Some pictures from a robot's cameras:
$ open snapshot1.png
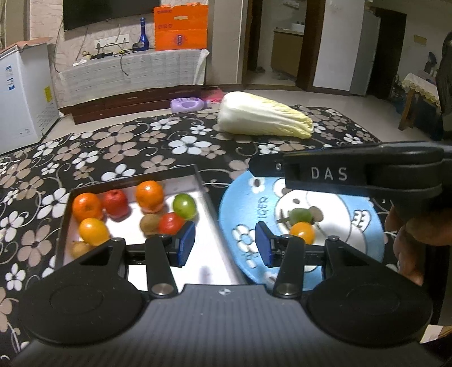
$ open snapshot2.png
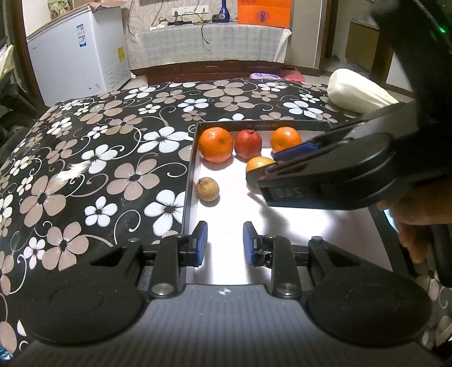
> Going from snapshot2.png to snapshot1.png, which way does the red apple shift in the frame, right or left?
left
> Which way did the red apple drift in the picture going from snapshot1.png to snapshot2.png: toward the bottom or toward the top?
toward the top
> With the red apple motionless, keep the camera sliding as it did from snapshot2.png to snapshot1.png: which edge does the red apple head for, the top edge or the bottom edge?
the bottom edge
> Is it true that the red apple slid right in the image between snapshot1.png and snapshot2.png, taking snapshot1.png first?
yes
